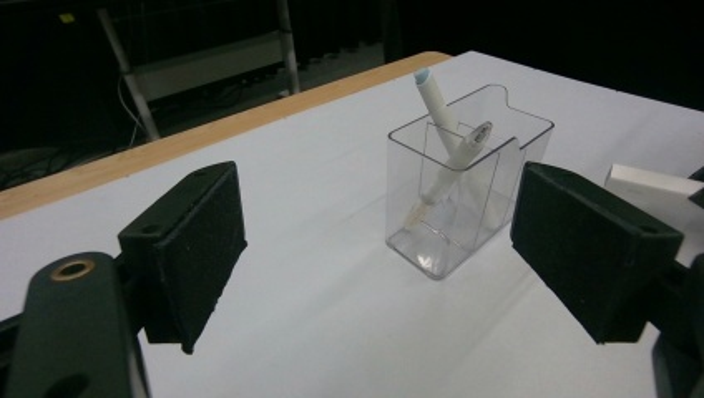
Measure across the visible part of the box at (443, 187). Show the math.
Real size ≈ 16.3 cm
Endpoints: (408, 261), (493, 85)
Apparent size = sqrt((493 - 408)^2 + (261 - 85)^2) = 195 px
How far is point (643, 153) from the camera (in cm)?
39.4
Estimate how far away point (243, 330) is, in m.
0.247
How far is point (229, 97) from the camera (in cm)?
227.3
